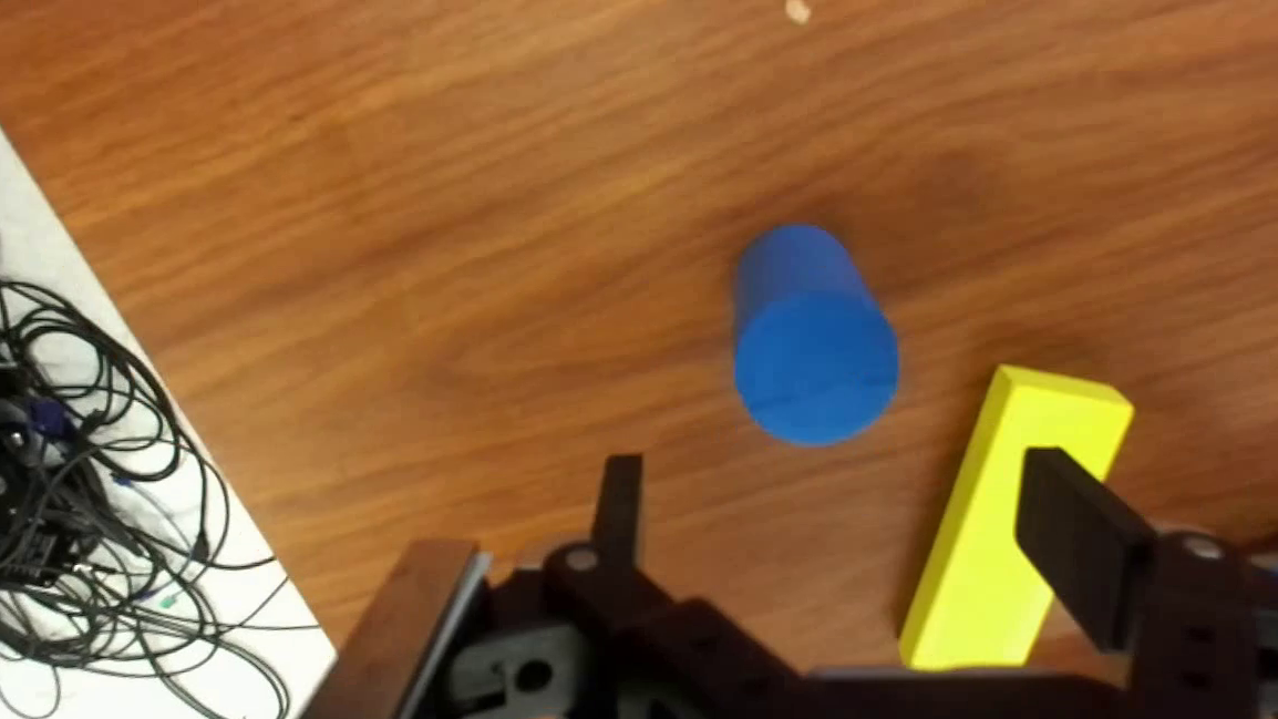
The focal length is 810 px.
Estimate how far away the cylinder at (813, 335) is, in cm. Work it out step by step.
Physical size ~ 3.4 cm
Edges: (733, 336), (894, 334)
Size in pixels = sqrt((894 - 733)**2 + (336 - 334)**2) = 161 px
Depth = focal length * physical size / size in pixels = 810 * 3.4 / 161 = 17.1 cm
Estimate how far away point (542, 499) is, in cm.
24.1
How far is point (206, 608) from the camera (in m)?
1.140
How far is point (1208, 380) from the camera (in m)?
0.227
